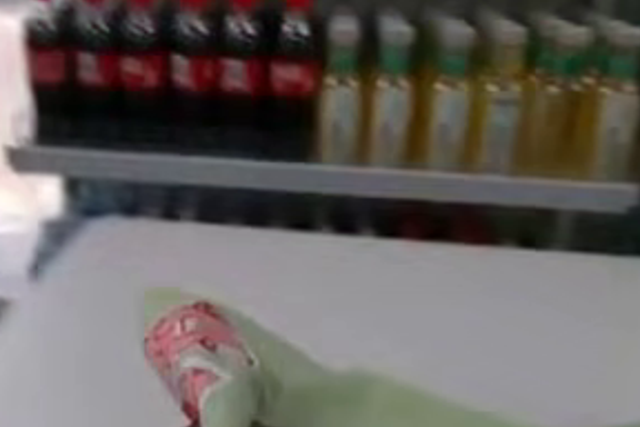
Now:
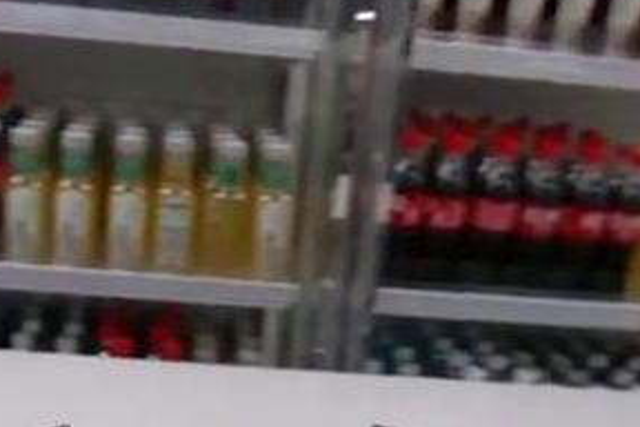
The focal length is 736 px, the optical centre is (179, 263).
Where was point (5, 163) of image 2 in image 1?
[322, 61]
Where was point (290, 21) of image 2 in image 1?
out of view
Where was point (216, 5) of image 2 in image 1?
out of view
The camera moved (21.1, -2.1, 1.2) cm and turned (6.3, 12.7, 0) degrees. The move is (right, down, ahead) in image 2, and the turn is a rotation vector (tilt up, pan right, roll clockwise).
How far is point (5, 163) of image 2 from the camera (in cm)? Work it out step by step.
In image 1: (322, 61)
Lens distortion: small
Without the rotation = (322, 61) rotated by (-6.3, -12.7, 0) degrees = (156, 149)
Parallax in x = 156 − 5 = 151 px
Pixels from centre = 156 − 179 = -23 px
Depth = (focal length × move right − pixels from centre × move ahead) ÷ parallax = (736 × 21.1 − (-23) × 1.2) ÷ 151 = (15529.6 − (-27.6)) ÷ 151 = 15557.2 ÷ 151 = 103.0 cm
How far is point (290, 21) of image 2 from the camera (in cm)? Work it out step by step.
In image 1: out of view, so can't triangulate
Depth by eye ≈ 103.3 cm
